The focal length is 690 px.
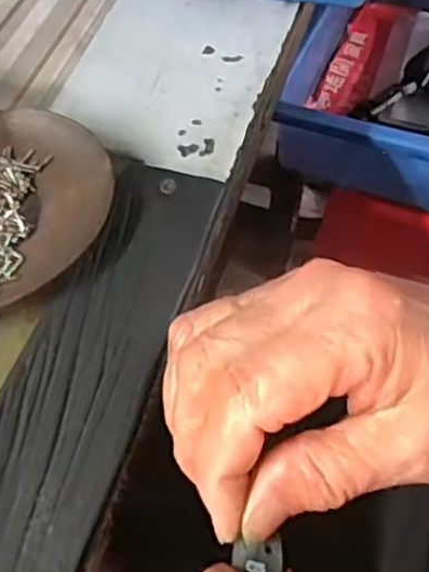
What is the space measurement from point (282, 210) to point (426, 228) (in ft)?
1.69

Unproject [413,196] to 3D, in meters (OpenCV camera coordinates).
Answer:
(0.149, -0.069, 0.527)

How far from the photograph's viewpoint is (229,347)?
0.21m

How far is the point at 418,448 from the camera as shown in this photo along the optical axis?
0.675ft

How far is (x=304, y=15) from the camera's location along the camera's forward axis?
0.41 meters

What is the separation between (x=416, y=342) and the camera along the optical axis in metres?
0.20

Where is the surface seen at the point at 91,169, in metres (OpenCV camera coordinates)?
(-0.055, -0.052, 0.300)

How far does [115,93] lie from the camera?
1.174 ft

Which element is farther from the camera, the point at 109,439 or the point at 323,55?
the point at 323,55

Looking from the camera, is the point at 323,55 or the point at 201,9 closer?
the point at 201,9

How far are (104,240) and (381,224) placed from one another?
317 millimetres

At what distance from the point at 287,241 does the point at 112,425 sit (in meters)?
0.85

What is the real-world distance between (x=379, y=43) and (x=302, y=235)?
1.294 ft

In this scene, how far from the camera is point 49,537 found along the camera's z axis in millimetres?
228

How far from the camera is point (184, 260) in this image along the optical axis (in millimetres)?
290

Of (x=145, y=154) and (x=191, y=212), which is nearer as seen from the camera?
(x=191, y=212)

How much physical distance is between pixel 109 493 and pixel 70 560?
0.91 inches

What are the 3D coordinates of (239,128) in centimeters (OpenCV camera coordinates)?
(1.3, -8.2, 34.9)

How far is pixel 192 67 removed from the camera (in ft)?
1.24

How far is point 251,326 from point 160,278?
82 mm

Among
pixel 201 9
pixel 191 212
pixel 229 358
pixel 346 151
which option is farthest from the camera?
pixel 346 151

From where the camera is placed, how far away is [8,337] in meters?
0.28

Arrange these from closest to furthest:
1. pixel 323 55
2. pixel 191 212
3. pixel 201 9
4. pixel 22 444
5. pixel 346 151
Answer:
pixel 22 444 < pixel 191 212 < pixel 201 9 < pixel 346 151 < pixel 323 55
